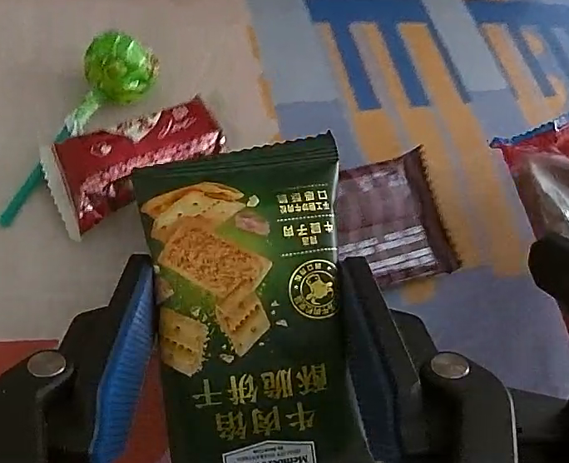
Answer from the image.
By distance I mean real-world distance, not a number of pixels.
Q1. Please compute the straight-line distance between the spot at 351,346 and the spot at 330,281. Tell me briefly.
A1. ~1.7 cm

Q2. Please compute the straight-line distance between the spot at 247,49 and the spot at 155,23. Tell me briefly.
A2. ~3.9 cm

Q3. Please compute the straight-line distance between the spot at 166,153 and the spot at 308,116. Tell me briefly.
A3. ~6.0 cm

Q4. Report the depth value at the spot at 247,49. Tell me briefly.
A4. Roughly 18.9 cm.

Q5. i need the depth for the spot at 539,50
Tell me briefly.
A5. Somewhere near 22.6 cm.

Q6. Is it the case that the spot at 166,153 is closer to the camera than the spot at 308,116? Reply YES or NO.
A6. YES

